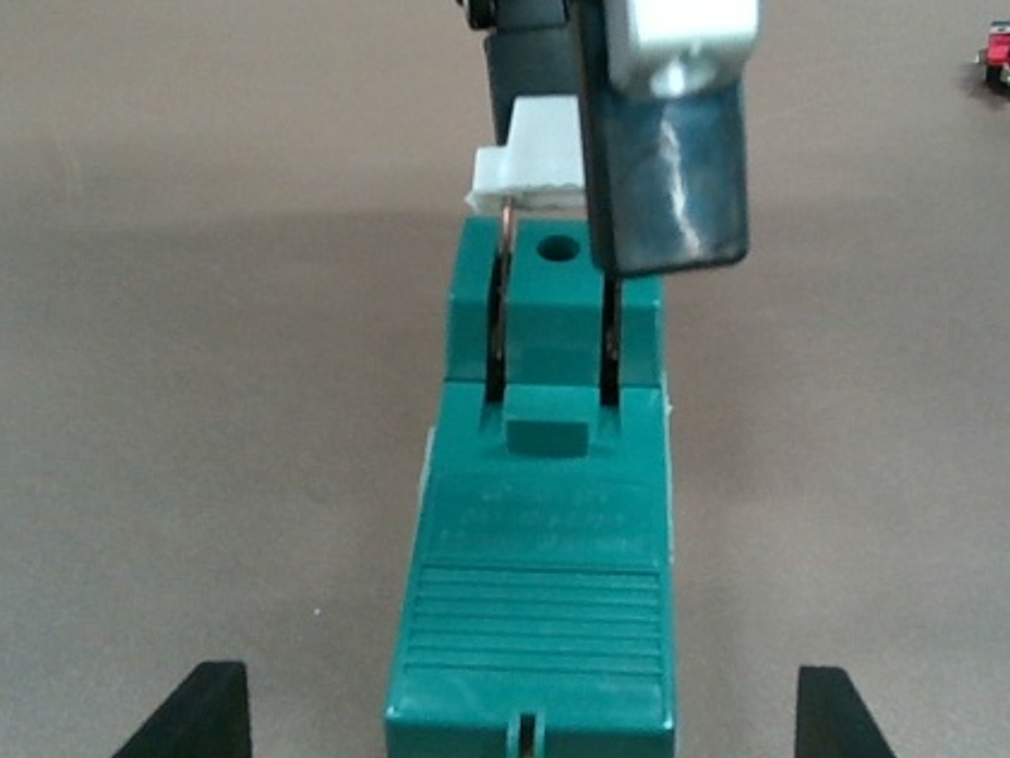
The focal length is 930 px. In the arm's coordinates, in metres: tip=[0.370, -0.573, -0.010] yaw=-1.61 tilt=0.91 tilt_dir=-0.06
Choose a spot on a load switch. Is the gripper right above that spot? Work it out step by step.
Load switch: at (536, 552)
Where the gripper would land: (522, 719)
Offset right in the image ≈ 0.003 m
Offset up in the image ≈ 0.012 m
Image right, in the arm's axes = (cos(yaw), sin(yaw)) = (cos(-1.61), sin(-1.61)) = (-0.039, -0.999)
Image up, in the arm's axes = (-sin(yaw), cos(yaw)) = (0.999, -0.039)
Move = offset right × image right + offset up × image up = 0.003 × (-0.039, -0.999) + 0.012 × (0.999, -0.039) = (0.012, -0.003) m
Goal = tip + move = (0.370, -0.573) + (0.012, -0.003) = (0.382, -0.576) m
Distance to move = √(0.012² + (-0.003)²) = 0.012 m
Lined up (within 0.02 m)? 0.012 < 0.02, so yes
